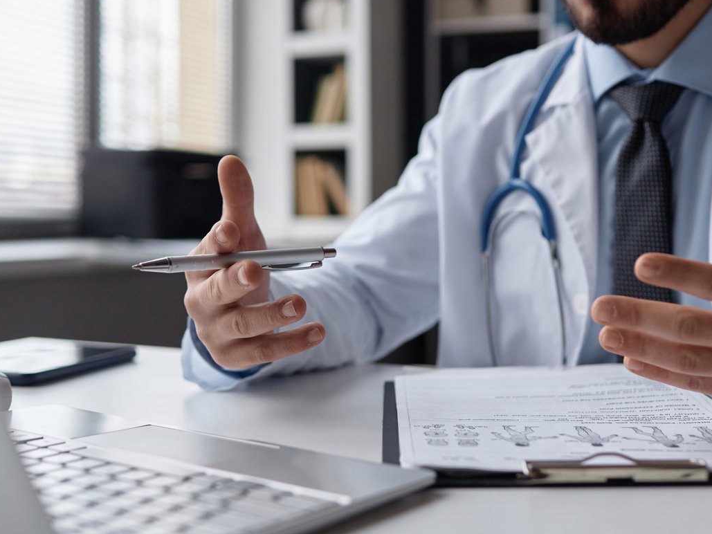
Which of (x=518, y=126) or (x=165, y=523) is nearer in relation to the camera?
(x=165, y=523)

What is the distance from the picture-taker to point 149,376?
0.97 meters

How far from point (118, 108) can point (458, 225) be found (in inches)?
79.4

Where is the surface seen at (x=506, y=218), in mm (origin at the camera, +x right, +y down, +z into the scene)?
(223, -71, 1267)

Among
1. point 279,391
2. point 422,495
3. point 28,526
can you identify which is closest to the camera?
point 28,526

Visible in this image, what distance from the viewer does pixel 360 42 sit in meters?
3.24

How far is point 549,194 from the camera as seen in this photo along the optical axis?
4.02 ft

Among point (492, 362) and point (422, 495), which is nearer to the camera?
point (422, 495)

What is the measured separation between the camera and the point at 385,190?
3.49 metres

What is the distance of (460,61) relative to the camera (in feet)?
12.6

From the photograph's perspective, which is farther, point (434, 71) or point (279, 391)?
point (434, 71)

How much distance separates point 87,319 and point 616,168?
153 cm

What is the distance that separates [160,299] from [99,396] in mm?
1688

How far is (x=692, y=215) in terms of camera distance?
117 centimetres

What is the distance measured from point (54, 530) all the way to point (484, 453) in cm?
31

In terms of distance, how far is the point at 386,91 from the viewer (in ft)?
11.3

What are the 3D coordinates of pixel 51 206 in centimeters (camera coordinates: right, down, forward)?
(-95, -19, 274)

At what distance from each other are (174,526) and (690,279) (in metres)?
0.37

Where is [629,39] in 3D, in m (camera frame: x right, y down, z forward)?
(0.40, -0.34, 1.25)

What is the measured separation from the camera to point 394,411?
0.73 metres

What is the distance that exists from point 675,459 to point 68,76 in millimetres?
2610

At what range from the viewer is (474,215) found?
1.29m

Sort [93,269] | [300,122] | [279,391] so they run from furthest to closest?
[300,122]
[93,269]
[279,391]
